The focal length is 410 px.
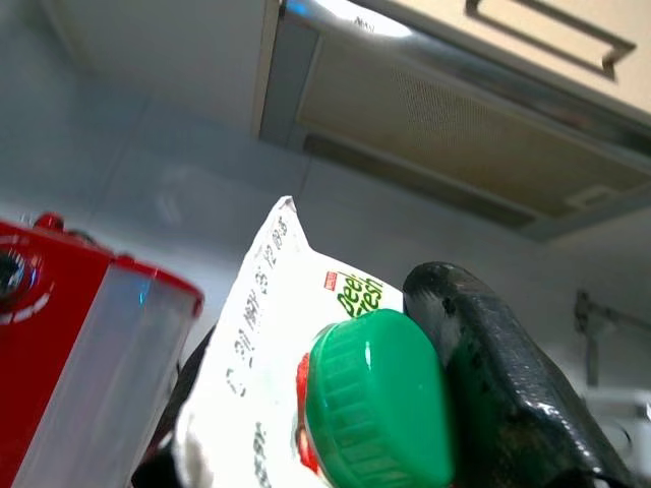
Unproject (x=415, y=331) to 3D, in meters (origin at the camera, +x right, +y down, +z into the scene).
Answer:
(0.015, 0.016, 0.069)

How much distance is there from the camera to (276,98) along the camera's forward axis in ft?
1.821

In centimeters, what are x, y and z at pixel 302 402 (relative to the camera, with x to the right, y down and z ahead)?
(-0.4, 2.6, 6.5)

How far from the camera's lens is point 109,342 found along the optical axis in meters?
0.366

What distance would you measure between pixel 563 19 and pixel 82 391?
59.7 centimetres

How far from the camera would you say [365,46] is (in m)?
0.425

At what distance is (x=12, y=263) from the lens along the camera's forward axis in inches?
13.86

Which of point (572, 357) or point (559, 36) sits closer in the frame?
point (559, 36)

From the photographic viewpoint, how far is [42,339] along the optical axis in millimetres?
350

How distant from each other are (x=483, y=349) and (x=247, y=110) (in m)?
0.592

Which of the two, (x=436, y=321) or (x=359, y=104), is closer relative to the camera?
(x=436, y=321)

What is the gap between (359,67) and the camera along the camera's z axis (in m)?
0.457

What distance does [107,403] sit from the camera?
1.174 ft

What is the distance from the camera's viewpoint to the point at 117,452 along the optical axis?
37.0 cm

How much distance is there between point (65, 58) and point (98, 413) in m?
0.548

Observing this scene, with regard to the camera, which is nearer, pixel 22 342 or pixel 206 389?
pixel 206 389

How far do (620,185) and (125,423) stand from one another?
0.631 meters

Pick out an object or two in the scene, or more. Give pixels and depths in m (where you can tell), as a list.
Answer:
- pouch (270,334)
- green screw cap (380,403): 0.058 m
